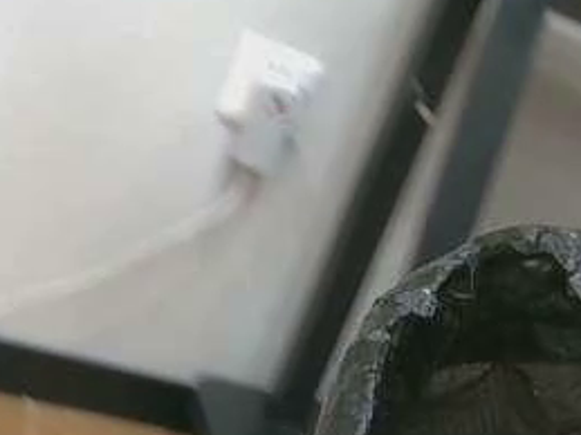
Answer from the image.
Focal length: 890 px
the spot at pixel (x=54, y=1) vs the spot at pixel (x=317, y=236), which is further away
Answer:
The spot at pixel (x=317, y=236).
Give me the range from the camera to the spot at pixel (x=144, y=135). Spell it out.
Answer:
Eight hundred eighty-two millimetres.
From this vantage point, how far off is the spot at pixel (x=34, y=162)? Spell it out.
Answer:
Eight hundred fifty-nine millimetres.
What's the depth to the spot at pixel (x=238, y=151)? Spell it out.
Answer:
Eight hundred eighty-two millimetres.
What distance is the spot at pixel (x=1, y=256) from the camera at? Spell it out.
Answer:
Eight hundred seventy-two millimetres.
